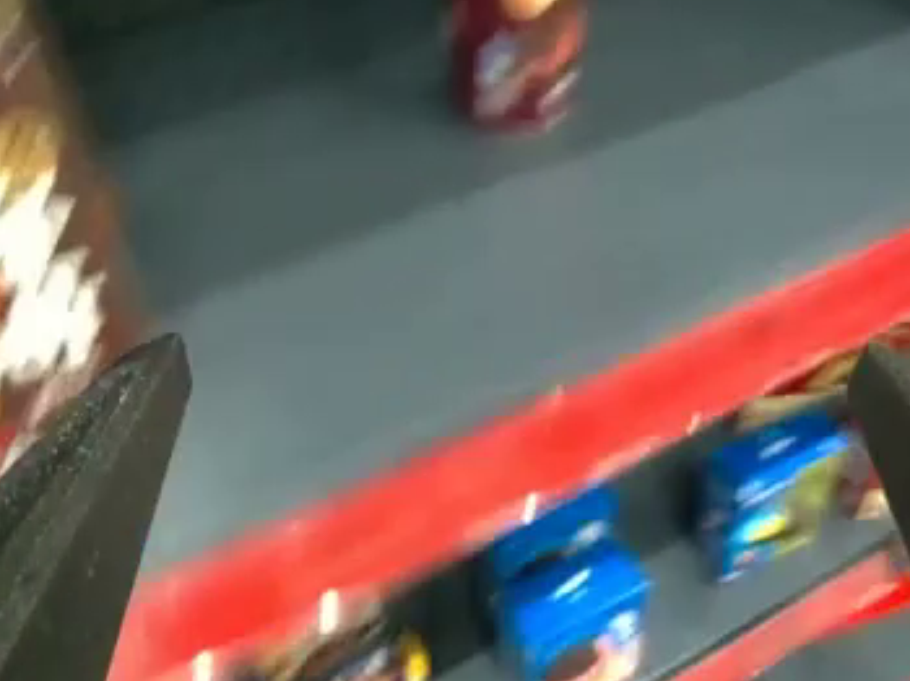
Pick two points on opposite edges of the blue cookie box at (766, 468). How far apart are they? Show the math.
Actual span ≈ 13.1 cm
Endpoints: (710, 551), (806, 412)
Span in the image = √((806 - 710)² + (551 - 412)²) = 169 px
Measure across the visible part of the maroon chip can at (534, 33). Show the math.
Actual span ≈ 6.5 cm
Endpoints: (451, 33), (583, 33)
Span in the image = 583 - 451 = 132 px
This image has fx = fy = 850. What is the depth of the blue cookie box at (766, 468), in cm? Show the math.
Depth = focal length × actual span / span in the image = 850 × 13.1 / 169 = 65.9 cm
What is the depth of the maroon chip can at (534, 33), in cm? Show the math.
Depth = focal length × actual span / span in the image = 850 × 6.5 / 132 = 41.9 cm
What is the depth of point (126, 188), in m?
0.423
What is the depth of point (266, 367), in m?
0.338
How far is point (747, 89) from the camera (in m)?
0.455
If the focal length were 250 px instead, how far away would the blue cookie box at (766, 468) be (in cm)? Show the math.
Depth = focal length × actual span / span in the image = 250 × 13.1 / 169 = 19.4 cm
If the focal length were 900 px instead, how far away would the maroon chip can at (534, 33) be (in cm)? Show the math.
Depth = focal length × actual span / span in the image = 900 × 6.5 / 132 = 44.3 cm
